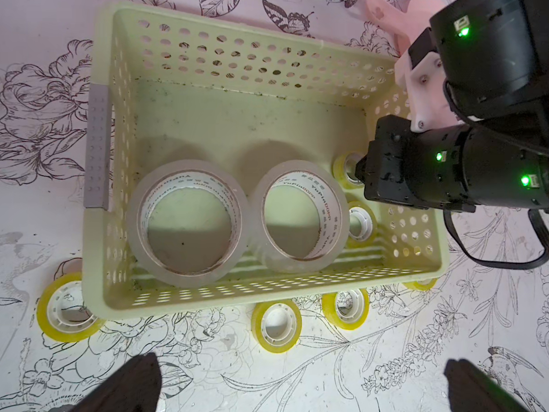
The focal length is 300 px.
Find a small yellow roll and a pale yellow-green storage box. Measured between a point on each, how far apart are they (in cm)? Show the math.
Small yellow roll: pixel (348, 317), depth ≈ 32.0 cm
Pale yellow-green storage box: pixel (239, 97), depth ≈ 33.3 cm
Offset in the image plane ≈ 25.0 cm
Depth offset = 33.3 - 32.0 = 1.3 cm
Total distance = sqrt(offset in the image plane^2 + depth offset^2) = sqrt(25.0^2 + 1.3^2) = 25.0 cm
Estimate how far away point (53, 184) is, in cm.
25.7
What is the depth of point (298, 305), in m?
0.314
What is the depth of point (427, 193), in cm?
22.8
